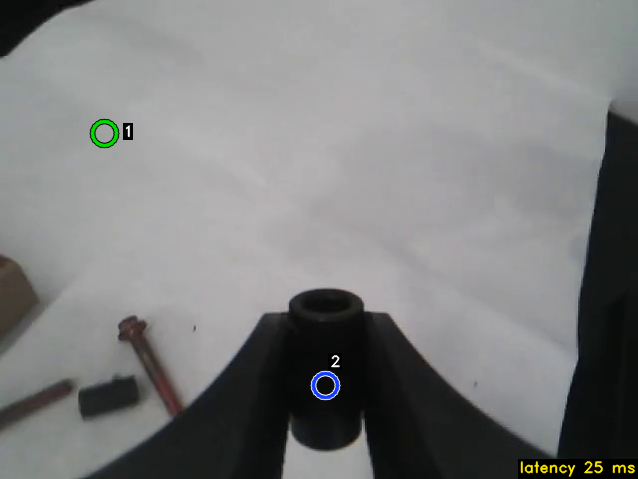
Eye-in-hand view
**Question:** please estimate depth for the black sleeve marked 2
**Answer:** Estimated at 0.104 m.

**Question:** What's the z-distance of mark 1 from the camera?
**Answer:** It's roughly 0.426 m from the lens.

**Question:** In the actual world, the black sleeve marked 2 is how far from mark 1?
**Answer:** I get 0.388 m.

